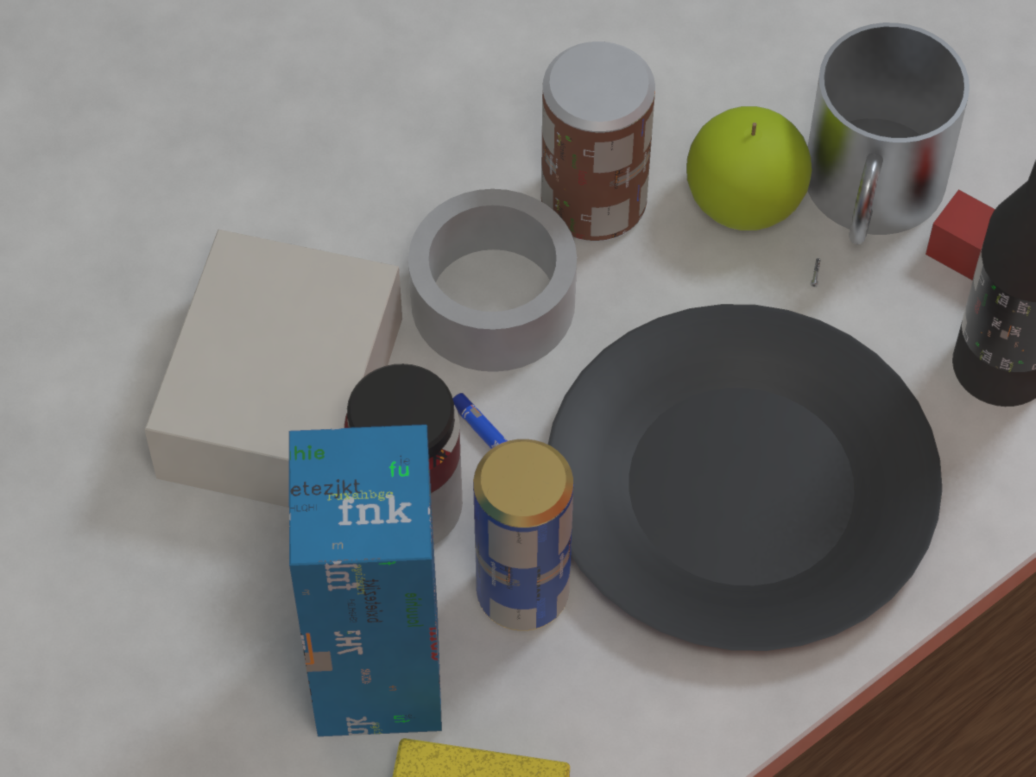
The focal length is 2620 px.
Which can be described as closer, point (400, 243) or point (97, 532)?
point (97, 532)

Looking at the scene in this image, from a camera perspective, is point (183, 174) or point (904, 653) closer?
point (904, 653)

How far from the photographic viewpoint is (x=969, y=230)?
1581mm

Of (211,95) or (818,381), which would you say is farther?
(211,95)

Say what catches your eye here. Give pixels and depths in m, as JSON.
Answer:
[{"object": "can", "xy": [522, 533], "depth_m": 1.376}, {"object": "battery", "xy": [477, 420], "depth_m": 1.540}]

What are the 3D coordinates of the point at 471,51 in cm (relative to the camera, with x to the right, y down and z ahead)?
(-3.0, -21.8, 169.3)

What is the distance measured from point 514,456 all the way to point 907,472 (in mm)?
263

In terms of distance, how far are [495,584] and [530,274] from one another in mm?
245

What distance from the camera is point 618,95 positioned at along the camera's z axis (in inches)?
59.95

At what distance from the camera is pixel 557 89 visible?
1.52 metres

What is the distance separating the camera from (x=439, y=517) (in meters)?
1.48

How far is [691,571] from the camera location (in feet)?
4.91

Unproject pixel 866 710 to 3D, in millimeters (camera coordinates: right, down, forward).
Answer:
(309, 286, 2320)

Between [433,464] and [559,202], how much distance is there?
0.777 feet

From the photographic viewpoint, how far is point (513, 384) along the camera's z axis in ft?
5.13

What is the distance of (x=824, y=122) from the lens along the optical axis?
1.56 m

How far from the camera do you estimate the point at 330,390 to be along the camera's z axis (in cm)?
149.3

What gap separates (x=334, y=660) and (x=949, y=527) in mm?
383
